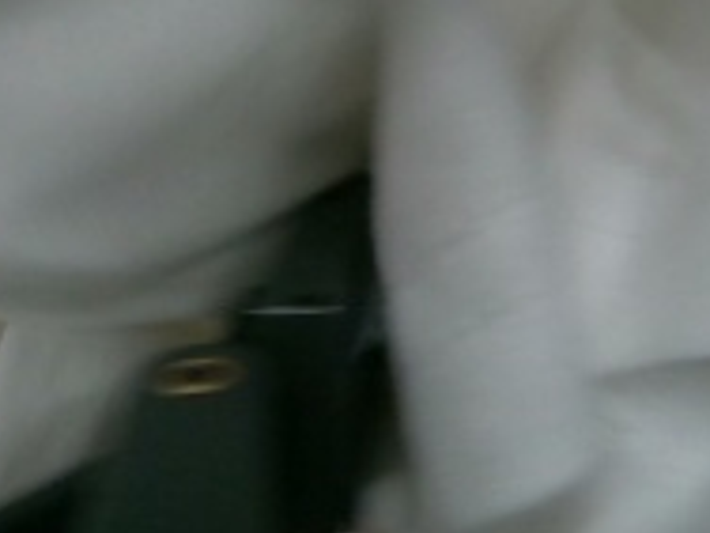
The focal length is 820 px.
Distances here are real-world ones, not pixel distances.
(1) What is the direct line distance between point column 534, row 485 and point column 545, row 466?
Solution: 0.2 cm
(2) What's the depth to point column 534, row 485?
Solution: 7.1 cm
(3) I'd like the distance from the camera to point column 307, row 342.
Solution: 7.6 cm
(4) How far is point column 304, row 326 from where the picture was taken?
Solution: 7.6 cm
(5) What's the depth to point column 545, row 466?
Solution: 7.1 cm
